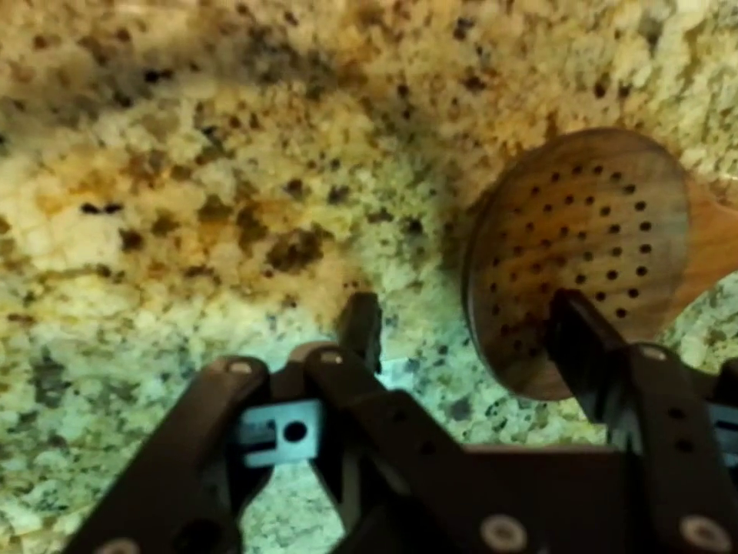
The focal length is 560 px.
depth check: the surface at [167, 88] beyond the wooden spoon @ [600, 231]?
No.
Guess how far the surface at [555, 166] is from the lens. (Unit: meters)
Approx. 0.155 m.
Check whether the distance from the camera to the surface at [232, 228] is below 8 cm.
No.
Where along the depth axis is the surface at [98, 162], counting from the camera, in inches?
Approx. 5.1 in.
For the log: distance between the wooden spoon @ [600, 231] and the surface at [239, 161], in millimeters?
Approx. 105 mm.
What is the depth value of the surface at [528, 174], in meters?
Approx. 0.153 m.
